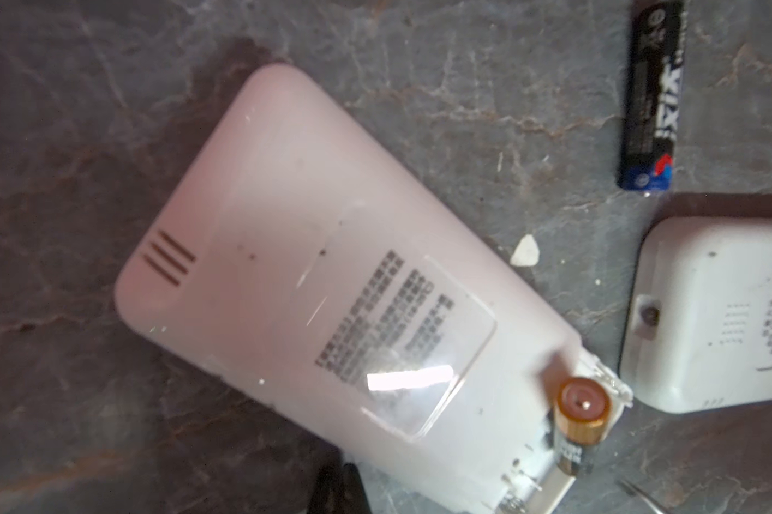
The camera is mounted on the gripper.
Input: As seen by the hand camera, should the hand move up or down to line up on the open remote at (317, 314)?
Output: up
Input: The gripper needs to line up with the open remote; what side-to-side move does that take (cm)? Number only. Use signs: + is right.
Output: -0.3
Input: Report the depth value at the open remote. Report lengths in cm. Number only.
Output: 7.2
